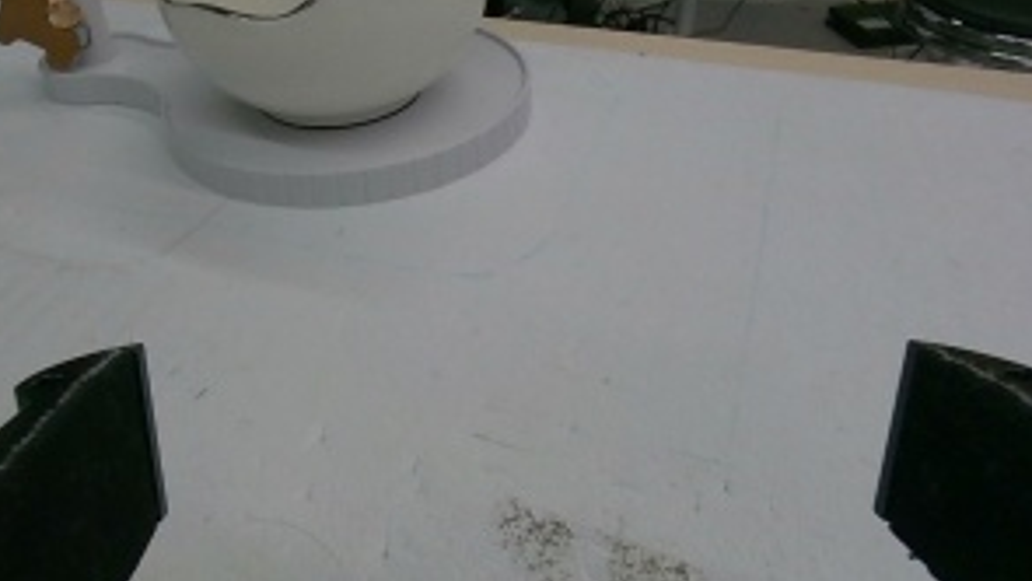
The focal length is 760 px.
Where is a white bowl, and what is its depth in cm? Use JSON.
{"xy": [320, 12], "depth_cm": 25.8}
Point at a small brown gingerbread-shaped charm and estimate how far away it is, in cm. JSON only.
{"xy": [36, 19], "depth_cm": 35.7}
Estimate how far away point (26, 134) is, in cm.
36.2
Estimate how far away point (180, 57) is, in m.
0.381
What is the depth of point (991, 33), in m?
0.861
